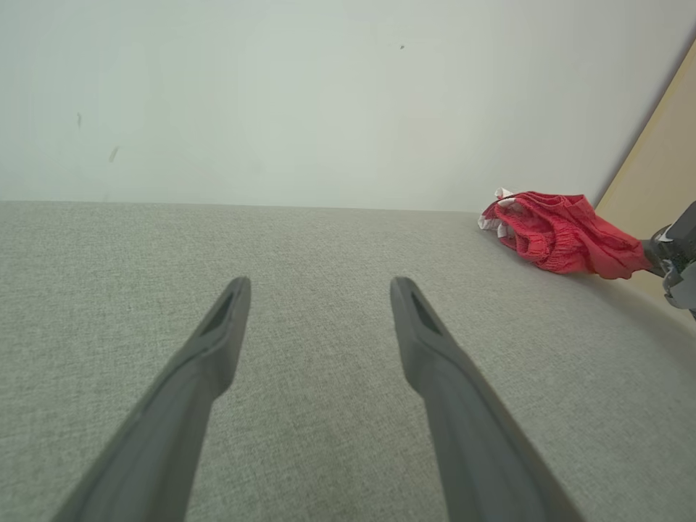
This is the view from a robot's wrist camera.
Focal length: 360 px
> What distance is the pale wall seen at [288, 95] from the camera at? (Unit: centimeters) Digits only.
47.5
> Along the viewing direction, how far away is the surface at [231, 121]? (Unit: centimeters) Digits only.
45.2
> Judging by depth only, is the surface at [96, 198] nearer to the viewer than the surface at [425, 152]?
Yep.
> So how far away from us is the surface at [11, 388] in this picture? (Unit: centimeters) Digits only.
12.2
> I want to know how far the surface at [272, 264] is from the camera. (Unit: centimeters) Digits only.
25.4
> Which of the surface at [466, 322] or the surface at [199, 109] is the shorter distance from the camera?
surface at [466, 322]
